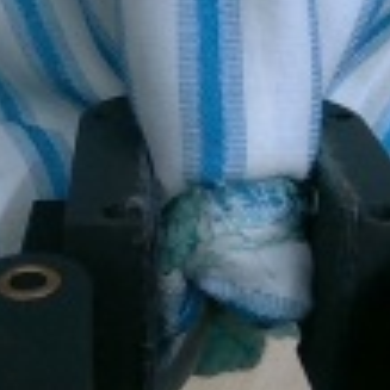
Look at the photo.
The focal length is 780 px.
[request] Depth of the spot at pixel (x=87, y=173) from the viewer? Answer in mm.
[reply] 85 millimeters, roughly.
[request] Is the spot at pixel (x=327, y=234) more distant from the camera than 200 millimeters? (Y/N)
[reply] N.
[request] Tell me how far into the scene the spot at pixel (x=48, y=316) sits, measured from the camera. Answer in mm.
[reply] Somewhere near 67 millimeters.
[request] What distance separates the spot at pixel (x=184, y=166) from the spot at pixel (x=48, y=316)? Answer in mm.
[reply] Roughly 29 millimeters.
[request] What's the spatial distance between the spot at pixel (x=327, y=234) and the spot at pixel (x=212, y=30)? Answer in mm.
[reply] That's roughly 25 millimeters.
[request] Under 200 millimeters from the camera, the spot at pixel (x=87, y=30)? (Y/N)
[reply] Y.
